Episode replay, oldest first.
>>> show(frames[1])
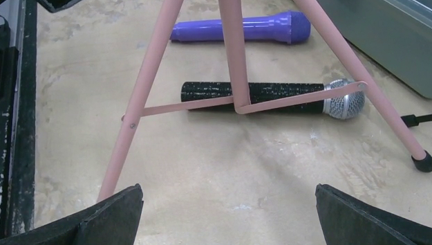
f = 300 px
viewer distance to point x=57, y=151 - 16.7 inches
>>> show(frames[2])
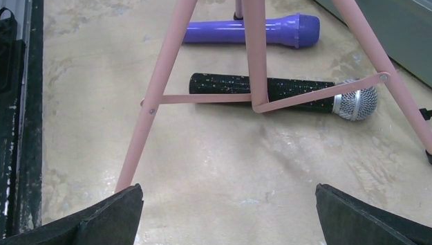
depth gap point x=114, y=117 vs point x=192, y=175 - 2.8 inches
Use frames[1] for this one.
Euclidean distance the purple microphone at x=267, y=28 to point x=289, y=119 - 6.3 inches
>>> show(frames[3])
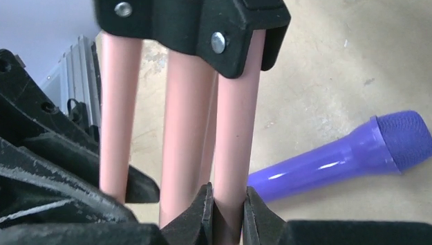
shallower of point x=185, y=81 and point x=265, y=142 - point x=185, y=81
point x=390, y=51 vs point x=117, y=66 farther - point x=390, y=51
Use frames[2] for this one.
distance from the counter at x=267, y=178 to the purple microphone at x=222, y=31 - 9.4 inches
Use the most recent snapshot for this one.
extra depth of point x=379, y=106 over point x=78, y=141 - 4.0 inches
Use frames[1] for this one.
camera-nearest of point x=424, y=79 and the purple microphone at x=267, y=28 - point x=424, y=79
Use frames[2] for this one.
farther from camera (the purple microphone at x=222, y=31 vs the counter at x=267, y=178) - the purple microphone
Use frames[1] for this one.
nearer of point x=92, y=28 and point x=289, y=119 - point x=289, y=119
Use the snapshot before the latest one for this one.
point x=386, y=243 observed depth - 3.1 inches
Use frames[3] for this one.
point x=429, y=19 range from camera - 10.5 inches
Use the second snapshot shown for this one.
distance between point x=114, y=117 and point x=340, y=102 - 12.0 inches
